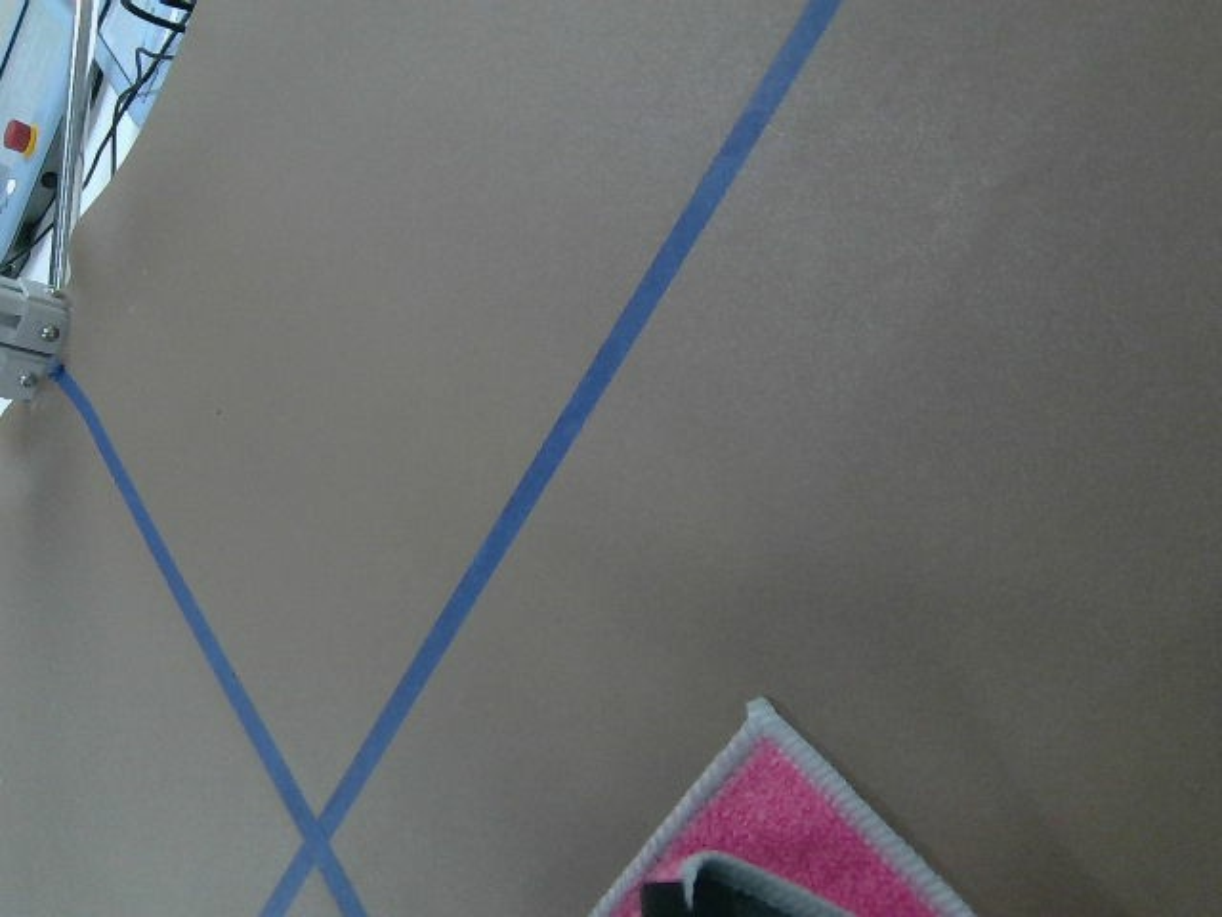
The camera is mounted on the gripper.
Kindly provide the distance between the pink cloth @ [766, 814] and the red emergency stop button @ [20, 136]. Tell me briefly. Looks like 94.7cm.
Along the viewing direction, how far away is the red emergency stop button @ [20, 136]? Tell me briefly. 83.4cm, roughly.
